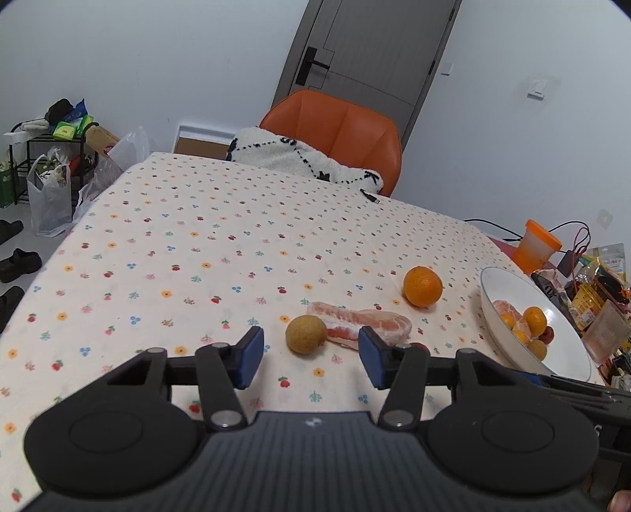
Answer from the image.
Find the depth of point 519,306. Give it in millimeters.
340 mm.
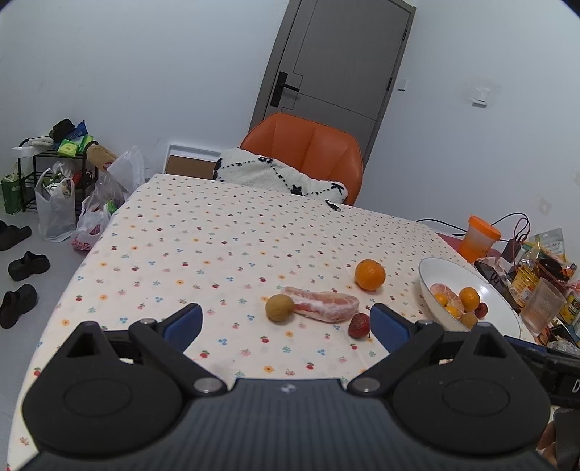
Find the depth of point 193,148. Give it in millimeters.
1573 mm.
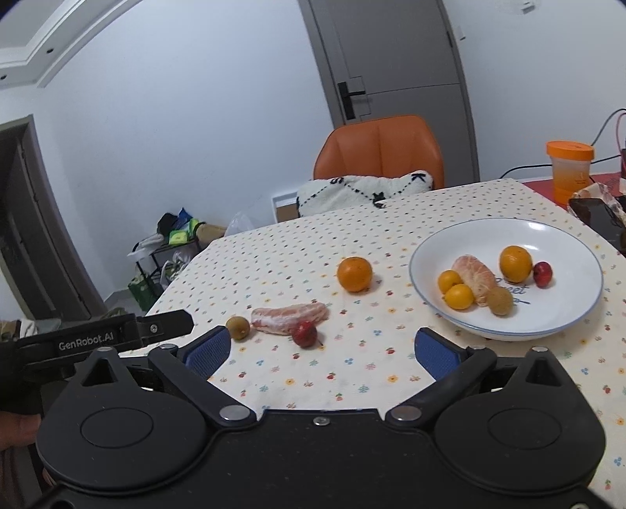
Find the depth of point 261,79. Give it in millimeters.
1502 mm.
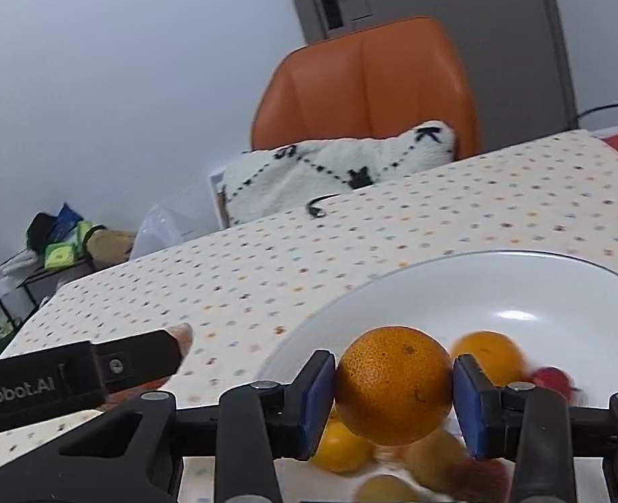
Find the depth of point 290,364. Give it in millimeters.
271 mm.
